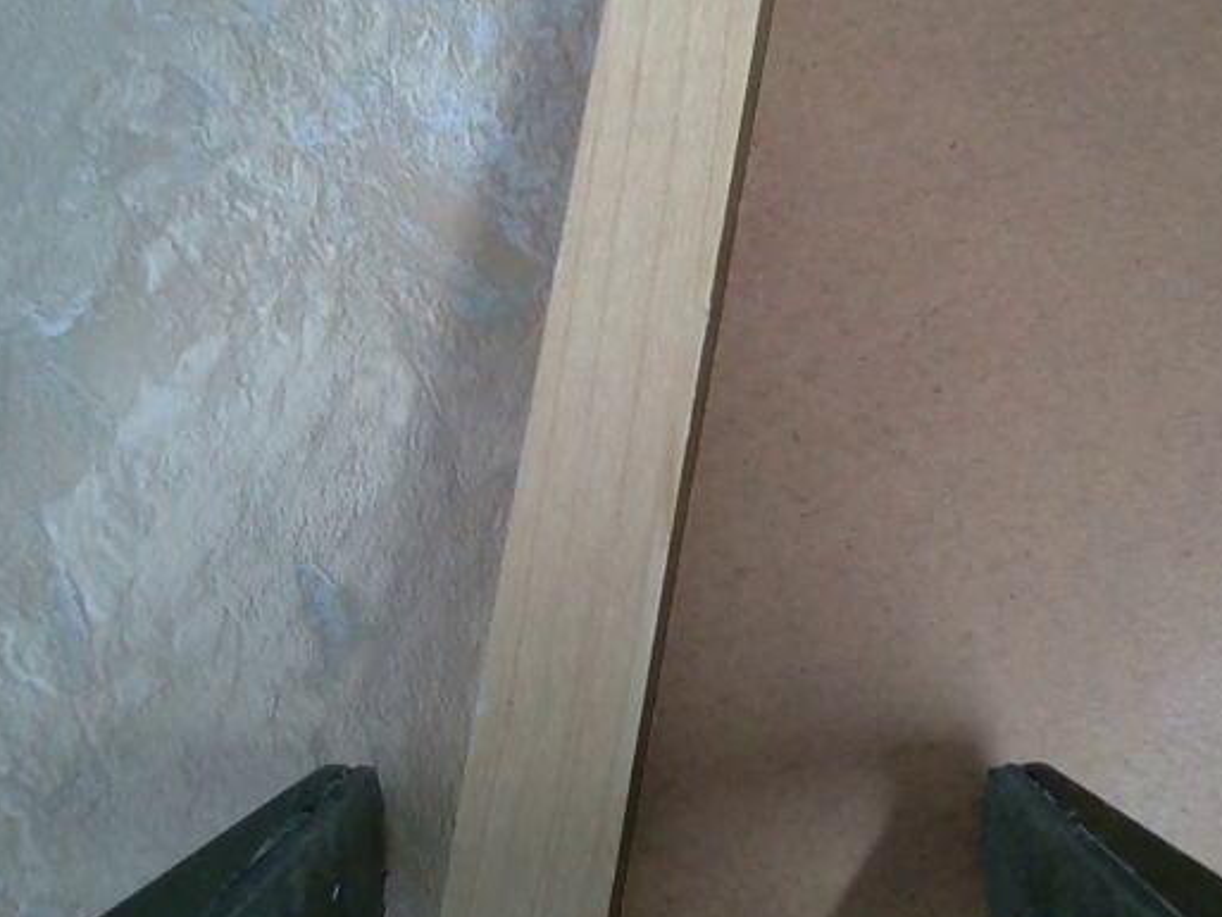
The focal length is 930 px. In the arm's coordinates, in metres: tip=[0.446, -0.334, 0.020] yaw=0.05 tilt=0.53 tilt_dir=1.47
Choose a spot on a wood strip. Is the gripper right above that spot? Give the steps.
Wood strip: at (670, 96)
Where the gripper would land: (680, 812)
Gap right in the image ≈ -0.003 m
Gap up in the image ≈ 0.069 m
Image right, in the arm's axes = (cos(yaw), sin(yaw)) = (cos(0.05), sin(0.05)) = (0.999, 0.050)
Image up, in the arm's axes = (-sin(yaw), cos(yaw)) = (-0.050, 0.999)
Move = gap right * image right + gap up * image up = -0.003 * (0.999, 0.050) + 0.069 * (-0.050, 0.999) = (-0.006, 0.069) m
New position = tip + move = (0.446, -0.334) + (-0.006, 0.069) = (0.440, -0.265) m
Distance to move = sqrt((-0.006)^2 + 0.069^2) = 0.069 m
Lined up (within 0.02 m)? 0.069 >= 0.02, so no
